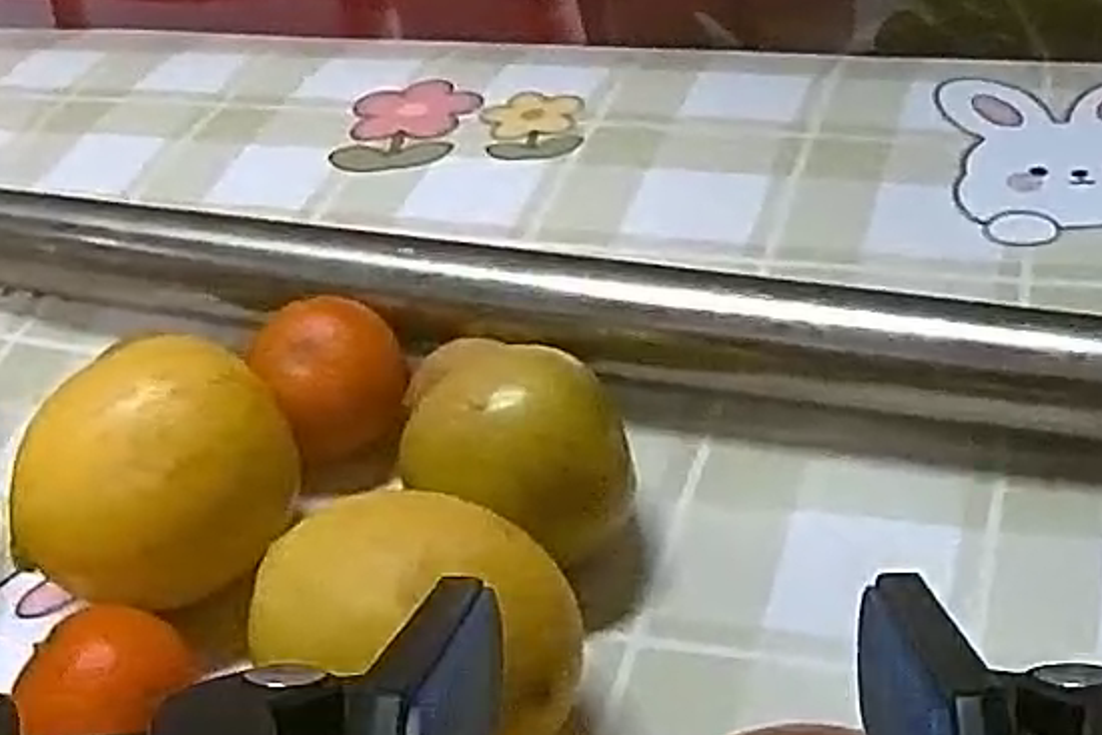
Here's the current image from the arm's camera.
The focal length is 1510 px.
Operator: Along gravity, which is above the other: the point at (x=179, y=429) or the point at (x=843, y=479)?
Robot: The point at (x=179, y=429)
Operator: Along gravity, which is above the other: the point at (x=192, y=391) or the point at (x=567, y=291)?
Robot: The point at (x=192, y=391)
